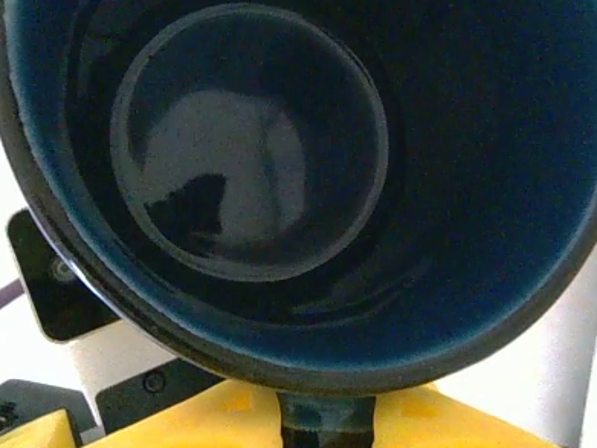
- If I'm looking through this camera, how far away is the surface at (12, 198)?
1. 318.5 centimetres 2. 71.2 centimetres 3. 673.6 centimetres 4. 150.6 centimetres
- 2
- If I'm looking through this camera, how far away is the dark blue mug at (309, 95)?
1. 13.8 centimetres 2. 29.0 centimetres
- 1
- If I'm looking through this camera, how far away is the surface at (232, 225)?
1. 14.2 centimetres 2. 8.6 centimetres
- 1
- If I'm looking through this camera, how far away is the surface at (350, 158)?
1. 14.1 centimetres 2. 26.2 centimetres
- 1
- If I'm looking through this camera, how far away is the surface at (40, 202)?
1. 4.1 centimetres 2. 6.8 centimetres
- 2
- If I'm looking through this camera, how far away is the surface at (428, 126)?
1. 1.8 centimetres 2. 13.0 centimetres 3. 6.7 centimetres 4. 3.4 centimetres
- 2
